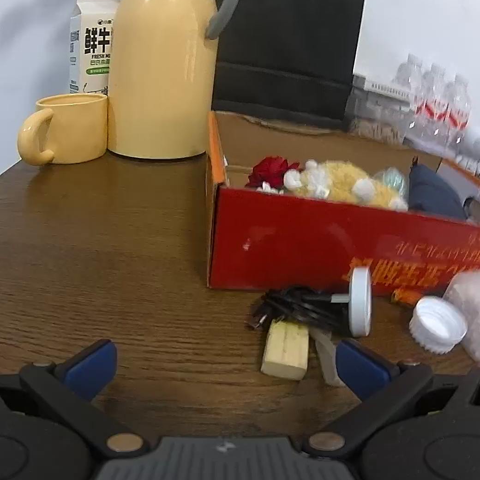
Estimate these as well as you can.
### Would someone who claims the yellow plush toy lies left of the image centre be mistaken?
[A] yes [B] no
A

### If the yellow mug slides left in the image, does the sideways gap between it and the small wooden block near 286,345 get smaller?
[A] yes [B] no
B

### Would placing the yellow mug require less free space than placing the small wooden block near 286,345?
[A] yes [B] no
B

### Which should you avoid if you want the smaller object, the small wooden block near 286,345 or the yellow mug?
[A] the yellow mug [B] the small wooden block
A

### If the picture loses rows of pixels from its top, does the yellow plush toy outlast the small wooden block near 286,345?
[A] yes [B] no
B

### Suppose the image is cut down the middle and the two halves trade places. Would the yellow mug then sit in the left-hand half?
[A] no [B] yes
A

